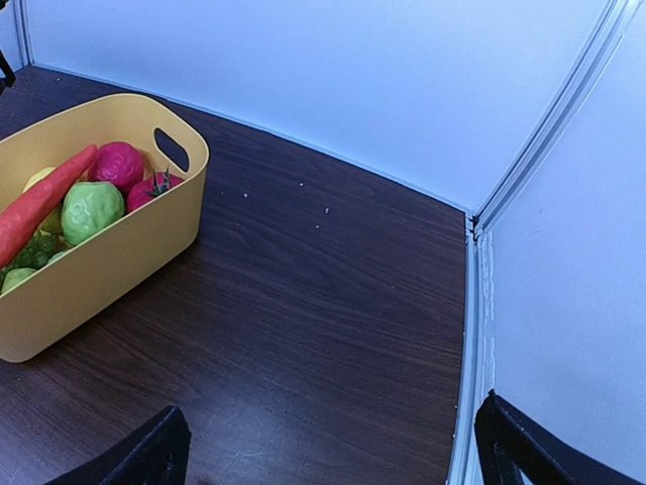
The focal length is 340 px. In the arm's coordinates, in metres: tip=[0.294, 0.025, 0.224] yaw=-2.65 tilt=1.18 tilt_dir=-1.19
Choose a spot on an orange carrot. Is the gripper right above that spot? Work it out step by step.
Orange carrot: pixel (30, 209)
Going straight down, the gripper lands at: (268, 470)
Offset right in the image ≈ -0.263 m
Offset up in the image ≈ 0.162 m
Image right, in the arm's axes = (cos(yaw), sin(yaw)) = (cos(-2.65), sin(-2.65)) = (-0.882, -0.472)
Image up, in the arm's axes = (-sin(yaw), cos(yaw)) = (0.472, -0.882)
Move = offset right × image right + offset up × image up = -0.263 × (-0.882, -0.472) + 0.162 × (0.472, -0.882) = (0.308, -0.019) m
New position = tip + move = (0.294, 0.025) + (0.308, -0.019) = (0.602, 0.006) m
Distance to move = √(0.308² + (-0.019)²) = 0.309 m
Lined up (within 0.02 m)? 0.309 ≥ 0.02, so no
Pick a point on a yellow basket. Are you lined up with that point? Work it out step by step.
Yellow basket: pixel (73, 288)
Going straight down, the gripper lands at: (268, 470)
Offset right in the image ≈ -0.181 m
Offset up in the image ≈ 0.102 m
Image right, in the arm's axes = (cos(yaw), sin(yaw)) = (cos(-2.65), sin(-2.65)) = (-0.882, -0.472)
Image up, in the arm's axes = (-sin(yaw), cos(yaw)) = (0.472, -0.882)
Move = offset right × image right + offset up × image up = -0.181 × (-0.882, -0.472) + 0.102 × (0.472, -0.882) = (0.208, -0.005) m
New position = tip + move = (0.294, 0.025) + (0.208, -0.005) = (0.502, 0.020) m
Distance to move = √(0.208² + (-0.005)²) = 0.208 m
Lined up (within 0.02 m)? 0.208 ≥ 0.02, so no
